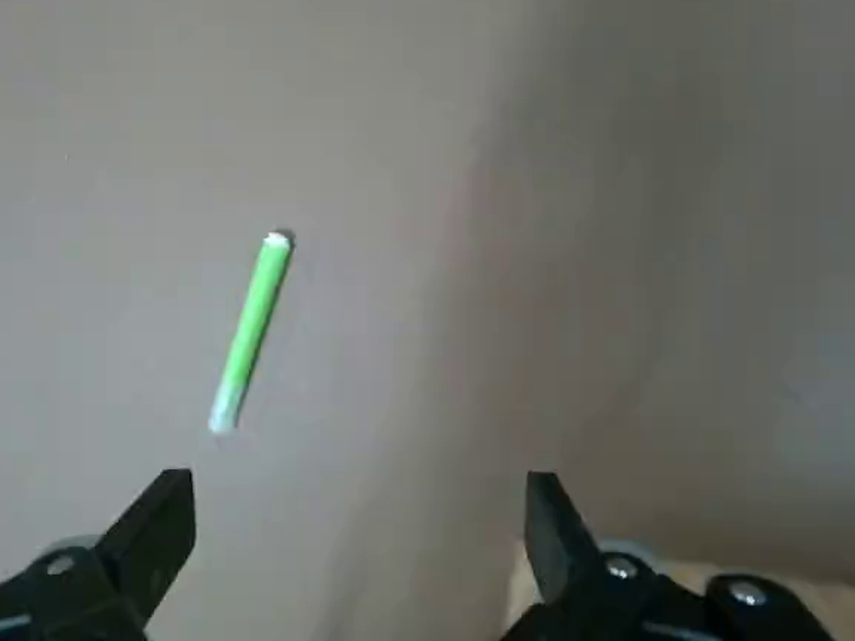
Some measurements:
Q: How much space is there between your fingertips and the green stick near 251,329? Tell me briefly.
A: The gap between the jaw tips and the green stick near 251,329 is about 7.9 in.
